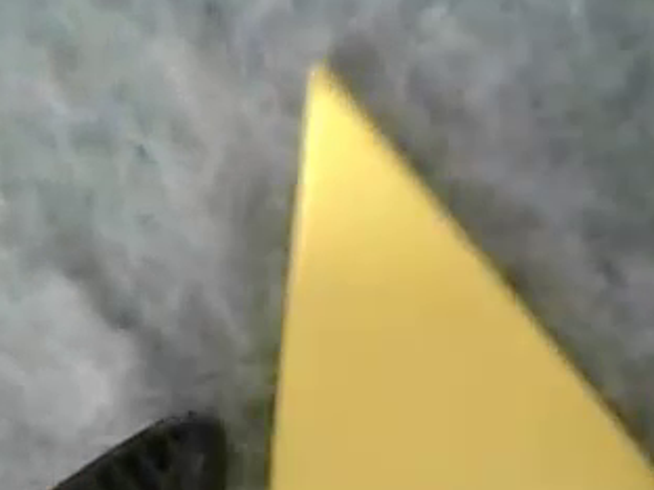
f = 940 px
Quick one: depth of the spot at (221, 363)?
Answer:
Approximately 0.112 m
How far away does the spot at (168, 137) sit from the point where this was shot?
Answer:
Approximately 0.102 m
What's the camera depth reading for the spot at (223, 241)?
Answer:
Approximately 0.107 m
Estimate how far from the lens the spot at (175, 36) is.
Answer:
Approximately 0.099 m
